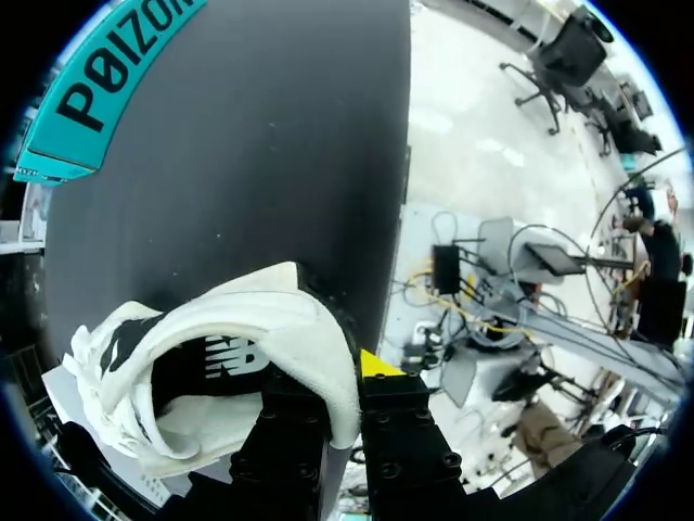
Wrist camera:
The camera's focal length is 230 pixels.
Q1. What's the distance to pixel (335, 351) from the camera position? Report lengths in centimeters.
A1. About 8.5 centimeters.

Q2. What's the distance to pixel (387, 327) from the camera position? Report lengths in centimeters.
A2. About 86.5 centimeters.

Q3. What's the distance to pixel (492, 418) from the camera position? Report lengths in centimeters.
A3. About 110.8 centimeters.

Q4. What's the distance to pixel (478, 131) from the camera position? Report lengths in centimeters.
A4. About 95.1 centimeters.

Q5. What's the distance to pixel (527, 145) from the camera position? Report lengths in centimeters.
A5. About 98.0 centimeters.

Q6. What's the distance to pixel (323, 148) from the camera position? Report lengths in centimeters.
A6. About 17.5 centimeters.

